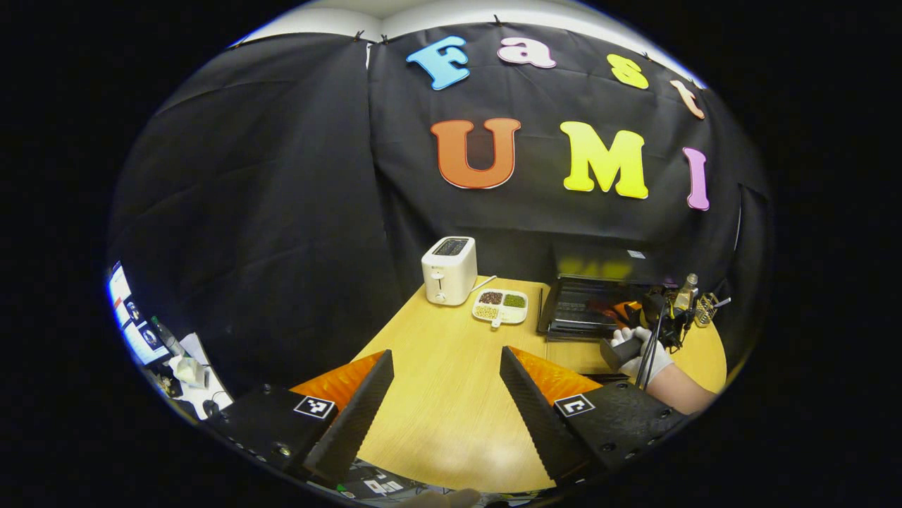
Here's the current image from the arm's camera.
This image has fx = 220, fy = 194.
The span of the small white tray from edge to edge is 0.145m.
